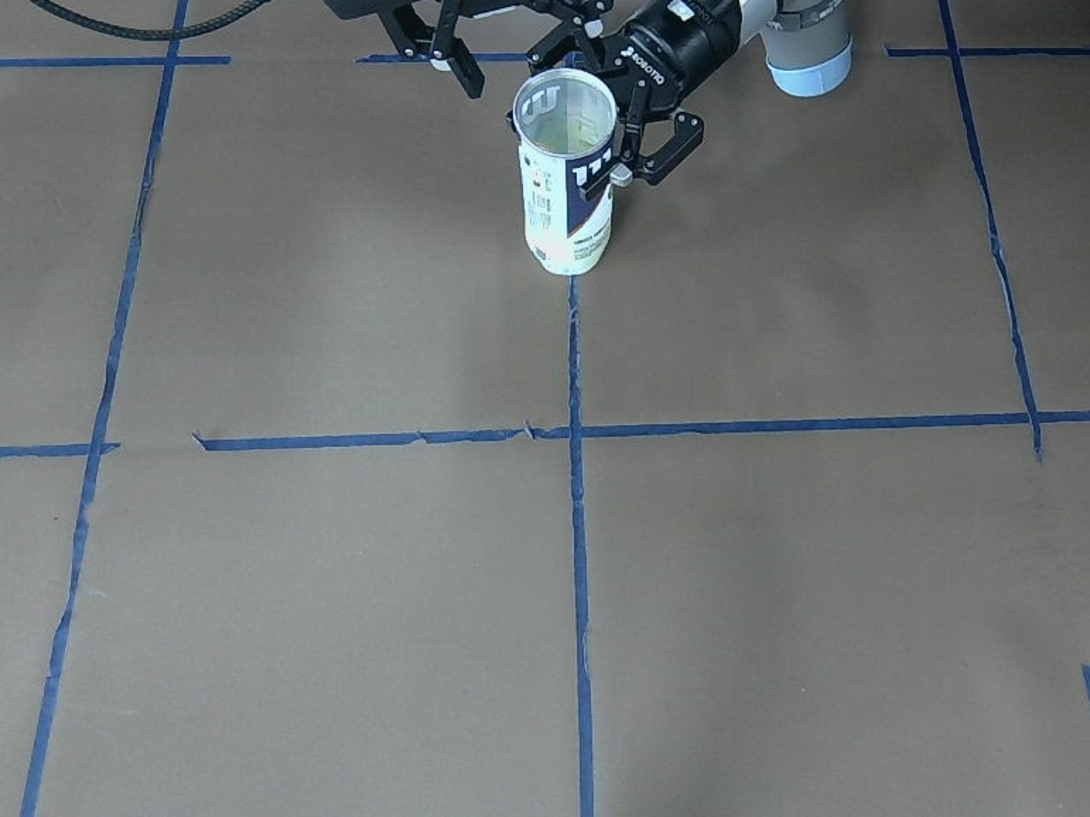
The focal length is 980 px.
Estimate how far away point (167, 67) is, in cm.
96.7
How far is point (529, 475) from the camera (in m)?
0.815
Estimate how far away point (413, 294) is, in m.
0.880
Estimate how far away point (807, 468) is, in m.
0.832
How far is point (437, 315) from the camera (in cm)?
87.7
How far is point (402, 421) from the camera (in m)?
0.832
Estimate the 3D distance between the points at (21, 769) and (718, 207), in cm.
71.5
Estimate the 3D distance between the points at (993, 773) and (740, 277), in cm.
44.9
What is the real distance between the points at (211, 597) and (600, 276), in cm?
41.3
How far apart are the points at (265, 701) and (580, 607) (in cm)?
24.6
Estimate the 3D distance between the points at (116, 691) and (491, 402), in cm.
35.4
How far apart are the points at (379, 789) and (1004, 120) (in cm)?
82.6
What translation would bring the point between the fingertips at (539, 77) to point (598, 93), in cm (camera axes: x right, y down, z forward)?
3.6, -0.9, 9.1
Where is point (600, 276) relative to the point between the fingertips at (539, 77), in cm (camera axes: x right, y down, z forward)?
3.2, 12.7, 22.1
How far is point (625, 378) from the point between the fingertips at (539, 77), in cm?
29.2
